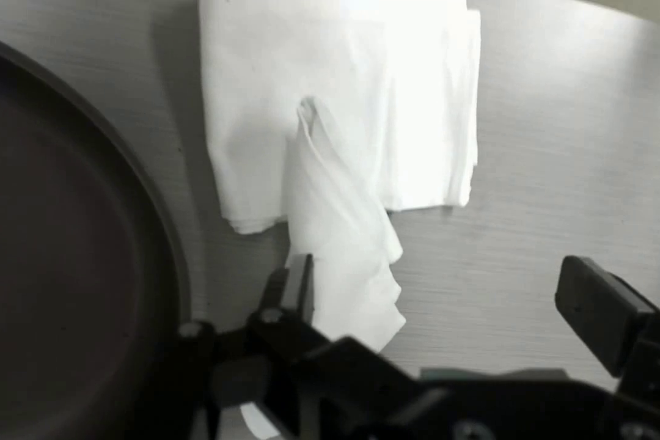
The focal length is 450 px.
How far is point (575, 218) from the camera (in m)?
0.38
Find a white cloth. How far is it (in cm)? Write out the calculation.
Location: (381, 55)
Opposite edges: (205, 116), (475, 116)
Apparent size = 475 - 205 = 270 px
Physical size ≈ 18.9 cm
Depth = focal length · physical size / apparent size = 450 · 18.9 / 270 = 31.5 cm
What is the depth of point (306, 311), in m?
0.13
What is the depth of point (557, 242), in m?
0.38
